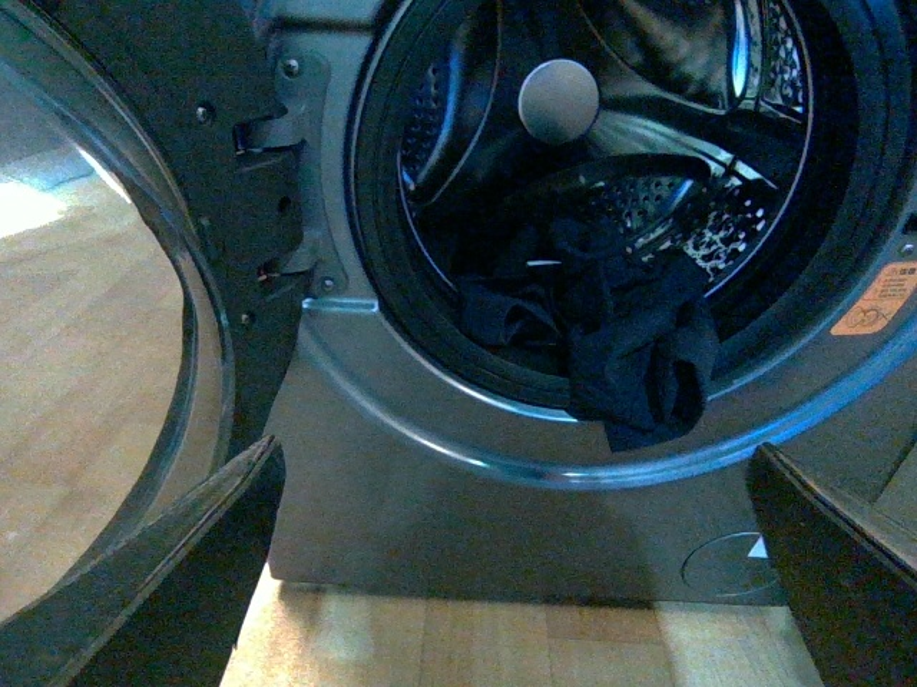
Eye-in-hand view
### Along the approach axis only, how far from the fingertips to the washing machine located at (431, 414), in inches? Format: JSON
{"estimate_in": 12.2}

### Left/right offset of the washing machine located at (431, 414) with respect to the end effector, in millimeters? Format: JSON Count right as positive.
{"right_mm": -31}

